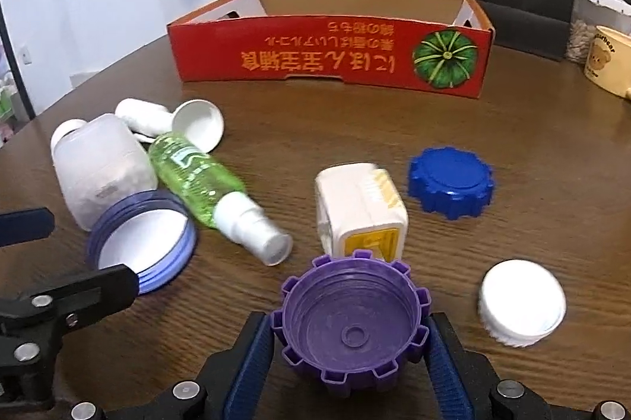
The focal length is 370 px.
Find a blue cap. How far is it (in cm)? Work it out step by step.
Location: (450, 182)
Endpoints: (407, 172), (493, 194)
Size in the image = √((493 − 407)² + (194 − 172)²) = 89 px
Real size ≈ 5.2 cm
Distance = focal length × real size ÷ size in the image = 370 × 5.2 ÷ 89 = 21.6 cm
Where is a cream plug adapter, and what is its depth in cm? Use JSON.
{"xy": [360, 207], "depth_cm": 15.1}
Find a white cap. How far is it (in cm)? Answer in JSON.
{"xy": [522, 302], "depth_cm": 14.3}
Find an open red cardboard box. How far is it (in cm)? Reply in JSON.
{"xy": [330, 50], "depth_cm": 30.5}
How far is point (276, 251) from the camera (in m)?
0.166
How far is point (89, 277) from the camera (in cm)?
10.9
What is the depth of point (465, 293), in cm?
16.6
